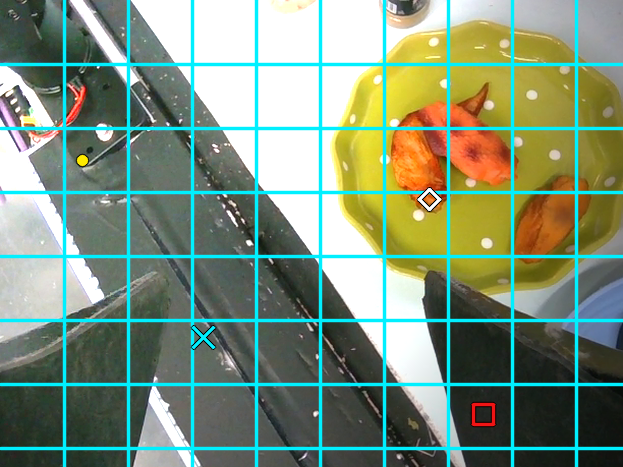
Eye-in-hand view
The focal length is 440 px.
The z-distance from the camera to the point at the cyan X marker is 31.7 cm.
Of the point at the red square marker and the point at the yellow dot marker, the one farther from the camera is the point at the yellow dot marker.
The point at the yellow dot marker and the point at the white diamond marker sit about 27.7 cm from each other.
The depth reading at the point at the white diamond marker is 28.6 cm.
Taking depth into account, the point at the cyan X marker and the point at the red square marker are 24.5 cm apart.
